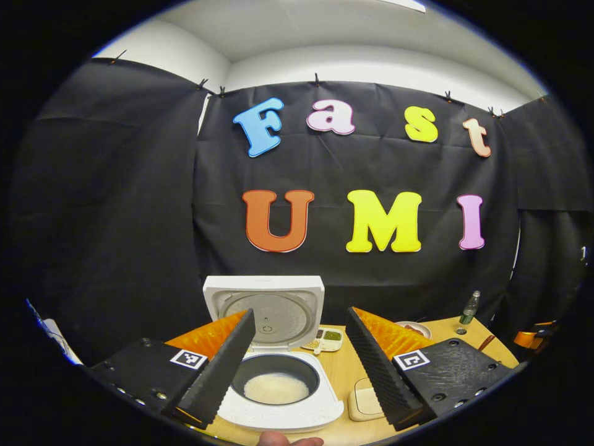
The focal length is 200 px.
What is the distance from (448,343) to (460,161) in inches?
38.82

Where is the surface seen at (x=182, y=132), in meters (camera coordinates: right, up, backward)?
(-0.547, 0.479, -0.725)

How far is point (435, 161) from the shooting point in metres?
0.699

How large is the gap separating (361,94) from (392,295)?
1.097m

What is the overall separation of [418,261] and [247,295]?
2.413ft

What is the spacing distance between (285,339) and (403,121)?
3.428 ft

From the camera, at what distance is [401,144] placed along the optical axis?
2.389 ft

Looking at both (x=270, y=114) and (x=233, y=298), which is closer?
(x=233, y=298)

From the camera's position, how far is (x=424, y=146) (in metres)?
0.700

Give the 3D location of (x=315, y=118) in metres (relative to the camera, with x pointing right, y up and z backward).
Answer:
(0.078, 0.549, -0.796)

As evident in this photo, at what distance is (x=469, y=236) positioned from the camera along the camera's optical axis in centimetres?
64.4

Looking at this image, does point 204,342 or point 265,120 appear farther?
point 265,120

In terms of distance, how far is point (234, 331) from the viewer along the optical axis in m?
0.103

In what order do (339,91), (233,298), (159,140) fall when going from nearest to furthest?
(233,298), (159,140), (339,91)

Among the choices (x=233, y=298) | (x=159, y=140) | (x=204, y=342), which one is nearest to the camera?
(x=204, y=342)

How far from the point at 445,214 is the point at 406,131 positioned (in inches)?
18.28

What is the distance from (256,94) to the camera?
83.5 centimetres

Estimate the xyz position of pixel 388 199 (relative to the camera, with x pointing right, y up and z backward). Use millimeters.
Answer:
(383, 112, -765)

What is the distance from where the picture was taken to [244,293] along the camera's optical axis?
32.1 centimetres

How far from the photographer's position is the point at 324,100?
30.81 inches

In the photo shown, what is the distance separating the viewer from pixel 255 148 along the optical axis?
33.12 inches

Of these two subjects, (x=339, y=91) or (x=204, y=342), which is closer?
(x=204, y=342)

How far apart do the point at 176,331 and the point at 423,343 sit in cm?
100.4
